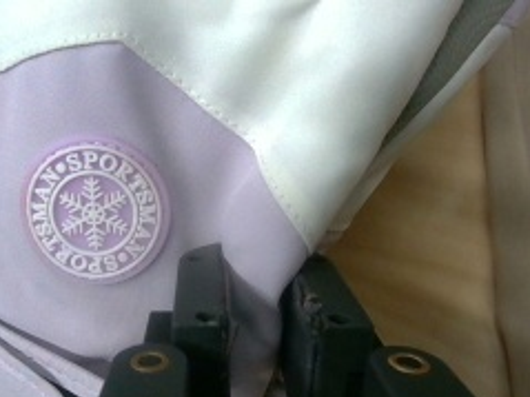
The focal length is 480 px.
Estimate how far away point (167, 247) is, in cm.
10.1
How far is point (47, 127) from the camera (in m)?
0.095
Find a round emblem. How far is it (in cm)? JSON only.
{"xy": [94, 205], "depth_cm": 9.8}
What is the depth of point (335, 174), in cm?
9.0
